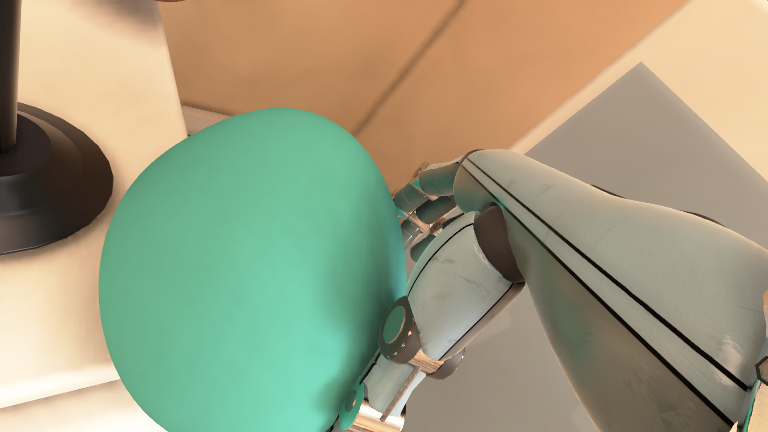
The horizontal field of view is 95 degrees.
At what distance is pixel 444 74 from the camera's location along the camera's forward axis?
146.0cm

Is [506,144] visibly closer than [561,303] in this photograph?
No

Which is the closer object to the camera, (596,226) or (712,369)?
(712,369)

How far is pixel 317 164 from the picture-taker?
14.4cm

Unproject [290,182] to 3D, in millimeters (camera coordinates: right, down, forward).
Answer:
(-36, -13, 137)

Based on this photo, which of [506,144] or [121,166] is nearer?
[121,166]

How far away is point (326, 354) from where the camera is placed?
0.415ft

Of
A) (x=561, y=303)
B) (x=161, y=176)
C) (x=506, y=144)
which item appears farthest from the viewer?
(x=506, y=144)

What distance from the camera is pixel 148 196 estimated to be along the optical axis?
0.152 metres

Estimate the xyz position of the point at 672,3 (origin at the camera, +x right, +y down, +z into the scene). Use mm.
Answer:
(775, -571, 954)

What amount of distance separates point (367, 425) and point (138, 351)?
3.62 inches

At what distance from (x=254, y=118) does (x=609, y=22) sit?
1.267 meters

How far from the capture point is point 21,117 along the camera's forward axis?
0.739ft

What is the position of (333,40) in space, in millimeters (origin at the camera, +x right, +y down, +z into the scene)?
(-190, -659, 1334)

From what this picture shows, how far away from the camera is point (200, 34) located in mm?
1127

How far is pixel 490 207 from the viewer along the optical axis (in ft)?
0.370

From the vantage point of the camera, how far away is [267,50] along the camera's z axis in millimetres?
1263

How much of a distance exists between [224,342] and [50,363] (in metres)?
0.151

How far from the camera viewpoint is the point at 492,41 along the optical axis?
1.315 meters

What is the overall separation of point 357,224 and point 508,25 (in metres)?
1.403

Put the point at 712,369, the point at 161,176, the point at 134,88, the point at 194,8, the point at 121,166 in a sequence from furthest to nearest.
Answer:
1. the point at 194,8
2. the point at 134,88
3. the point at 121,166
4. the point at 161,176
5. the point at 712,369

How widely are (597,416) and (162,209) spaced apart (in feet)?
0.509

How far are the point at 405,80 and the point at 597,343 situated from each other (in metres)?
1.673
